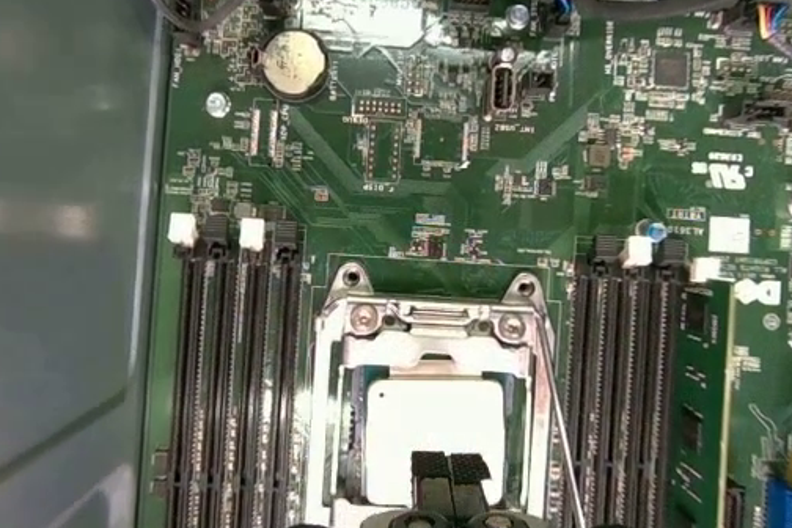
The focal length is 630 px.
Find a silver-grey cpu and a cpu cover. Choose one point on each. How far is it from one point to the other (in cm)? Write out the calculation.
Silver-grey cpu: at (425, 421), depth: about 19.0 cm
Cpu cover: at (431, 329), depth: about 19.4 cm
Difference across the image: about 2.8 cm
Depth difference = 19.4 - 19.0 = 0.4 cm
Straight-line distance = sqrt(difference across the image^2 + depth difference^2) = sqrt(2.8^2 + 0.4^2) = 2.8 cm
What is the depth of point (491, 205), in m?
0.201
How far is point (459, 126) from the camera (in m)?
0.201
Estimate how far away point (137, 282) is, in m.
0.190
